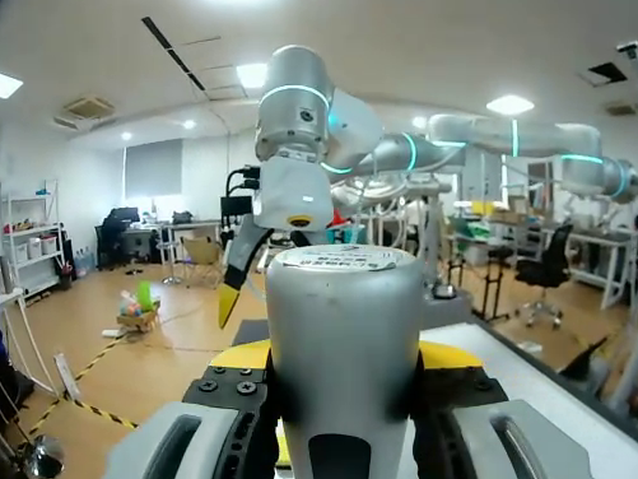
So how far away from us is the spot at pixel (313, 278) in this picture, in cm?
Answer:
Depth: 7.2 cm.
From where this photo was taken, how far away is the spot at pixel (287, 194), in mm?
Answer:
I'd say 272 mm.
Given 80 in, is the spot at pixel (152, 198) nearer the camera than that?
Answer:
no
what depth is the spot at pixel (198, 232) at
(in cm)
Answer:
461.4 cm or so.
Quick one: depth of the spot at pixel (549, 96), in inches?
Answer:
Maybe 89.0 in.
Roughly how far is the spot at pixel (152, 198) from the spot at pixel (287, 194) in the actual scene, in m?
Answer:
They're about 5.461 m apart.
